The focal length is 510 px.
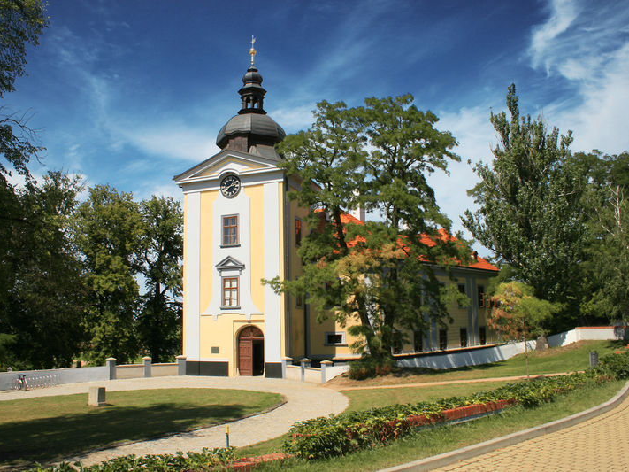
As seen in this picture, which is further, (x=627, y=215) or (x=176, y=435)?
(x=627, y=215)

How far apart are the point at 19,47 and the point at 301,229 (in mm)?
22014

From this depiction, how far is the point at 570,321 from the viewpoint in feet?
135

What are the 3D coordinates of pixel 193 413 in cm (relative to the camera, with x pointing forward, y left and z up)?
(1666, 400, -586)

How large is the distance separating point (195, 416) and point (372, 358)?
37.1ft

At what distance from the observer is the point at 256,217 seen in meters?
30.6

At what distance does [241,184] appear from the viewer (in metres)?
31.0

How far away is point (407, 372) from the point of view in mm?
25509

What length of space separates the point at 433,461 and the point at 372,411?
2.68 meters

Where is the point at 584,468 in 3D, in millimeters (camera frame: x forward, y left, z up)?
(7953, -4167, -3595)

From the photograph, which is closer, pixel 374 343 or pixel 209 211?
pixel 374 343

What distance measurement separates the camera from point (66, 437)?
13.1 meters

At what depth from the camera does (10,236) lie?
1169 centimetres

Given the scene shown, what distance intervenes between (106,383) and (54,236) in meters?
16.7

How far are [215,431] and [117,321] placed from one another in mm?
24185

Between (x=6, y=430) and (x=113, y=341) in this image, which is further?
(x=113, y=341)

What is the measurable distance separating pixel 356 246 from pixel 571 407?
44.6 ft

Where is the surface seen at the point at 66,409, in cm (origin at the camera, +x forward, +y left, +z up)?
(1817, 896, -627)

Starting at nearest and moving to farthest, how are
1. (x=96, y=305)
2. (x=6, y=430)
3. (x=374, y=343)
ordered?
(x=6, y=430) → (x=374, y=343) → (x=96, y=305)

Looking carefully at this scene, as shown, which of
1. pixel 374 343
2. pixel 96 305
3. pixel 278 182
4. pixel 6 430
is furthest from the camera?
pixel 96 305

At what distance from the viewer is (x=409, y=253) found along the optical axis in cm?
2567

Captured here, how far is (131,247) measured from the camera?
36352mm

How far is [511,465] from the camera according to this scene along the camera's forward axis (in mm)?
8187
